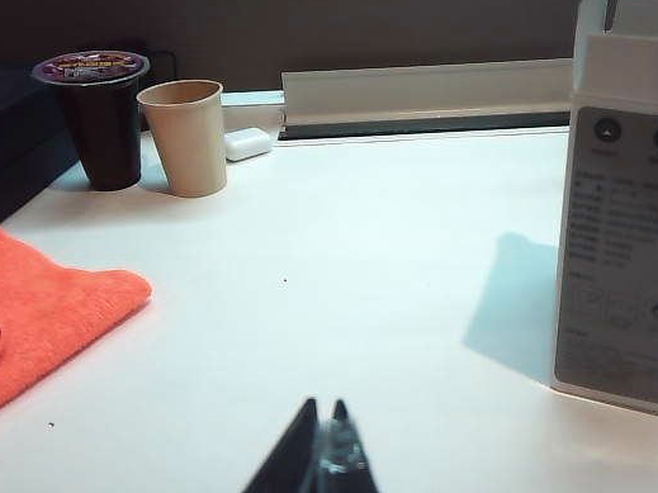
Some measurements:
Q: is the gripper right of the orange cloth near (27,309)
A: yes
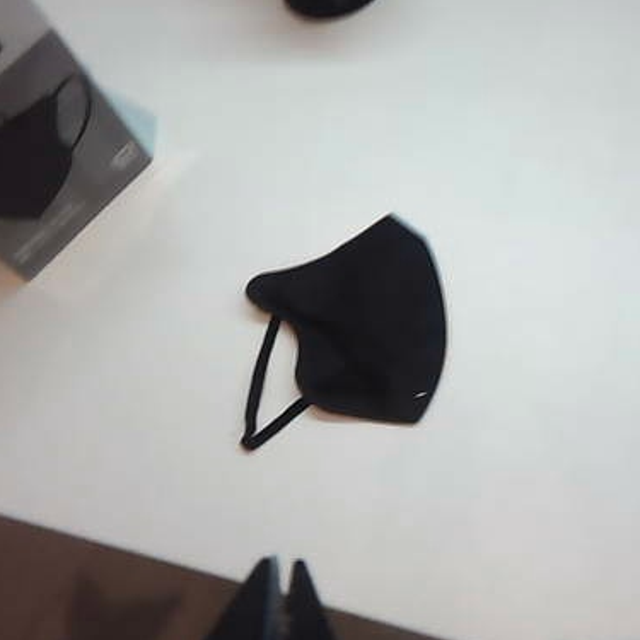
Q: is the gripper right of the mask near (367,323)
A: no
